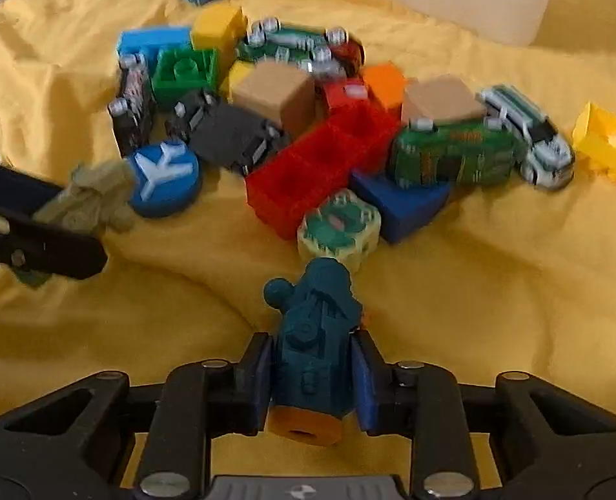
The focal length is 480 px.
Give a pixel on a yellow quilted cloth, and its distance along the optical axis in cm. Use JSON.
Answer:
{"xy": [607, 315], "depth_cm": 16.1}

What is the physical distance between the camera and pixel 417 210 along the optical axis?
176 millimetres

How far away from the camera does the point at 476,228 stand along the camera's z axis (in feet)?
0.61

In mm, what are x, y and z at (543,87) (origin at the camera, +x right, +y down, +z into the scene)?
(130, -89, 233)

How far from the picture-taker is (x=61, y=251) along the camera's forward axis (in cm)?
14.2

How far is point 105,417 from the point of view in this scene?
0.07m

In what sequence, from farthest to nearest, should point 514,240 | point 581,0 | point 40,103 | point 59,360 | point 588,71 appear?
point 581,0 → point 588,71 → point 40,103 → point 514,240 → point 59,360

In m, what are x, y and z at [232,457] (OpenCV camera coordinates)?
(-0.024, 0.066, 0.143)

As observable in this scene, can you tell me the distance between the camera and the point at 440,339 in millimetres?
162

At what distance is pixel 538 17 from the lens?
0.24 meters

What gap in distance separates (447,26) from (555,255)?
165 mm

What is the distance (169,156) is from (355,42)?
105 millimetres

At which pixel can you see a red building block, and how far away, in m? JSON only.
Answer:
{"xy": [316, 172], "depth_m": 0.179}

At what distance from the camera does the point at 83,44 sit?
0.863 ft

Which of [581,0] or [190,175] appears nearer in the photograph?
[190,175]

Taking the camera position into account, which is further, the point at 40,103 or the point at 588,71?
the point at 588,71

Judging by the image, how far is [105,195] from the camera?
6.44 inches

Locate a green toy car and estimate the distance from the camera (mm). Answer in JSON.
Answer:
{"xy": [452, 156], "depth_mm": 180}

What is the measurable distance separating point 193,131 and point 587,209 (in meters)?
0.18

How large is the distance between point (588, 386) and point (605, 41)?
9.71 inches
